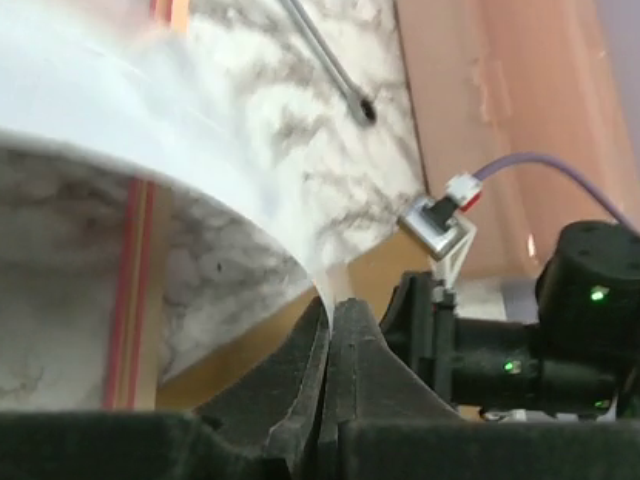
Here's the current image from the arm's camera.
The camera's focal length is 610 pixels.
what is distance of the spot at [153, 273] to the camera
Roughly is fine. 40 cm
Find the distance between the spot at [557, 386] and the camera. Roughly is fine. 35 cm
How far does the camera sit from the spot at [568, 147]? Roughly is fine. 63 cm
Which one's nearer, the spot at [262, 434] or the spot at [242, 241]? The spot at [262, 434]
